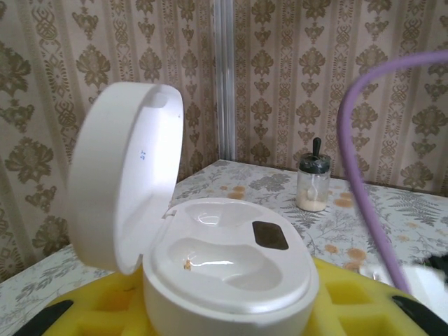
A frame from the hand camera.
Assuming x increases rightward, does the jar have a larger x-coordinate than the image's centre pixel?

yes

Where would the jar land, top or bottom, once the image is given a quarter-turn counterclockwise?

top

